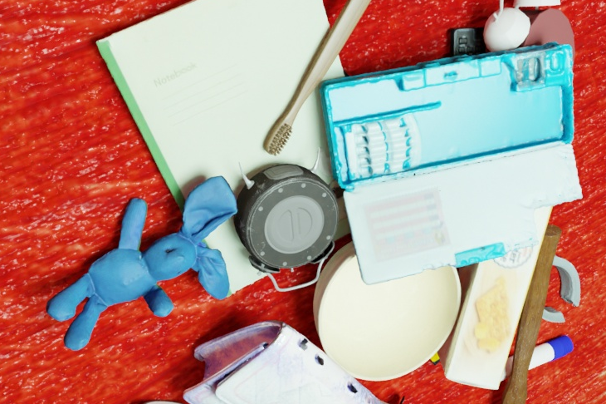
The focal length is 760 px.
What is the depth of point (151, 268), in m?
0.602
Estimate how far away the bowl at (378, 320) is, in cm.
75.5
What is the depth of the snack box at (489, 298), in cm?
78.9
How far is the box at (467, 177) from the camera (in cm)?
69.0
